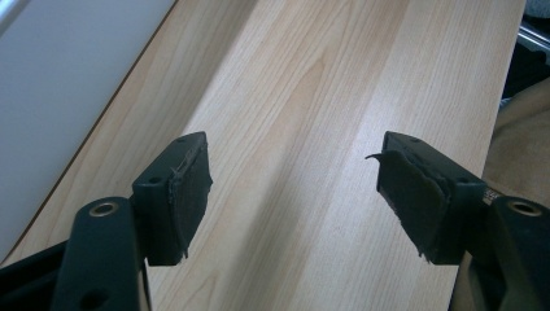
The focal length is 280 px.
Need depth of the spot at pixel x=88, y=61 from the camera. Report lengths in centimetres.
Somewhere near 13 cm.
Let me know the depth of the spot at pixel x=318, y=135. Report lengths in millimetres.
The camera is 169 mm from the spot at pixel x=318, y=135.
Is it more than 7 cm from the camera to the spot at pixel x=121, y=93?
yes
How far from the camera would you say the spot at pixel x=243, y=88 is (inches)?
Estimated at 7 in.
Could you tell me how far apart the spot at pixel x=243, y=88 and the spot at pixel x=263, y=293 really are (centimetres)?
The distance is about 12 cm.
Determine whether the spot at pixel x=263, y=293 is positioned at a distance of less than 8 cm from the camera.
no
